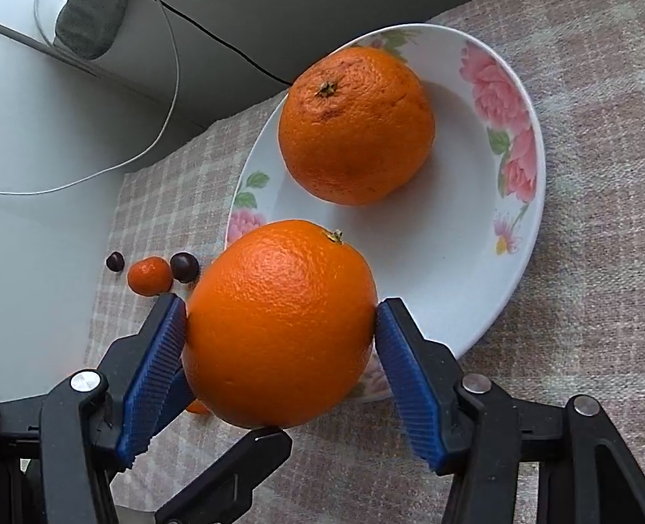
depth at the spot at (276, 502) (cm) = 19.6
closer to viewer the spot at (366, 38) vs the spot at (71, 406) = spot at (71, 406)
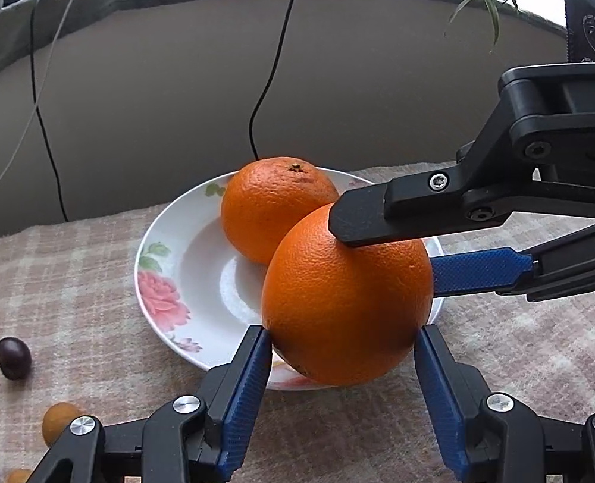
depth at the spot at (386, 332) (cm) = 11.2
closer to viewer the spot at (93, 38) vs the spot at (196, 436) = spot at (196, 436)
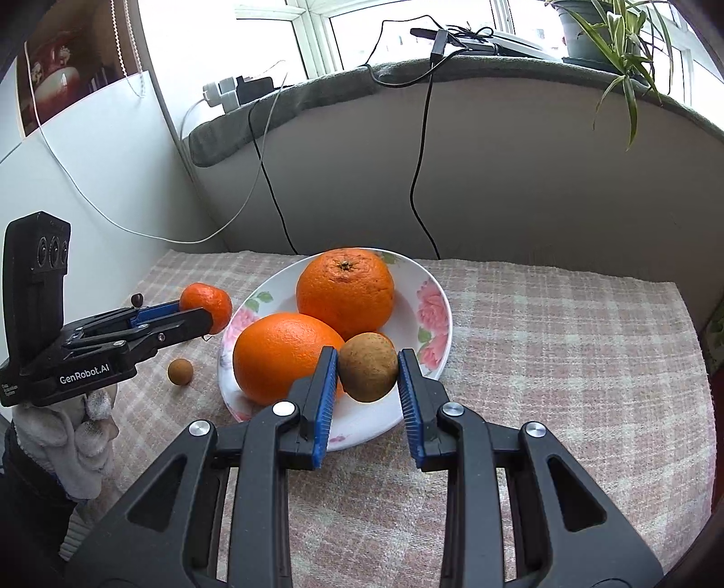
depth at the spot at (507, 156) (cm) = 27.7
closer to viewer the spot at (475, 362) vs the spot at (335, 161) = spot at (475, 362)
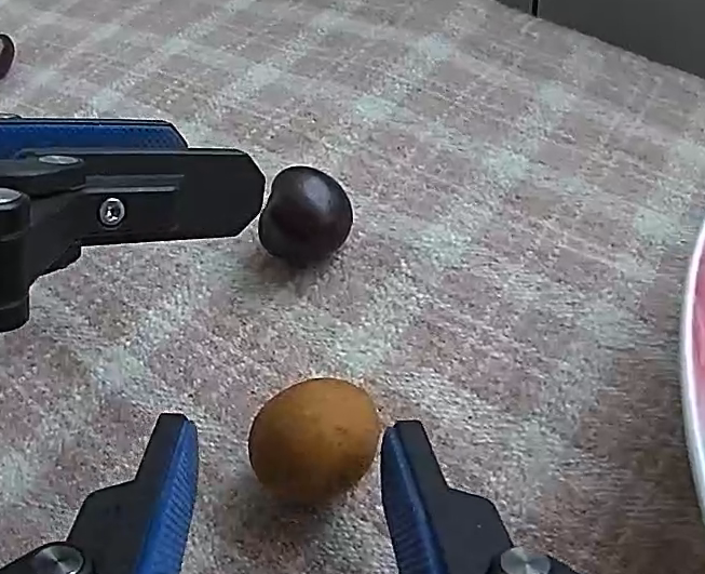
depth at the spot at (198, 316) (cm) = 17.2
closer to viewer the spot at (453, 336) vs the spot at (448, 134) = spot at (453, 336)
